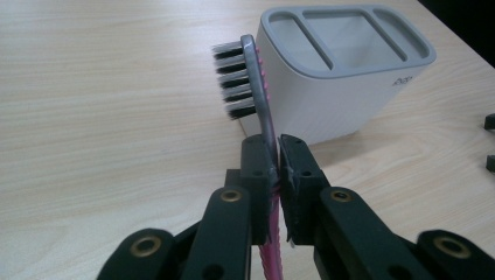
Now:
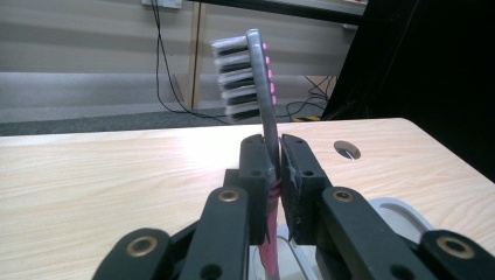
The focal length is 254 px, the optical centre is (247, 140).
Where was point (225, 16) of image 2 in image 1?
out of view
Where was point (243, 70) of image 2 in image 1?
moved
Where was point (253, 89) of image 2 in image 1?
moved
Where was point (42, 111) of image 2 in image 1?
out of view
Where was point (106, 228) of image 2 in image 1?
[129, 51]
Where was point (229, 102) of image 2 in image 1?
moved
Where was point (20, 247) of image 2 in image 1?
[58, 57]
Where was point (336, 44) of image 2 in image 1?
out of view
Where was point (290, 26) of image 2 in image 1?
out of view
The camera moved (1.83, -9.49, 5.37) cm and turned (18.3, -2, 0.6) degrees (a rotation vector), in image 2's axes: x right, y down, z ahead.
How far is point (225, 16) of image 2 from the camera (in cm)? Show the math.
Same point in image 1: out of view, so can't triangulate
Depth ≈ 131.7 cm
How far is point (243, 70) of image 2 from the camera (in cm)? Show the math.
Same point in image 1: it moved, so can't triangulate
Depth ≈ 9.8 cm
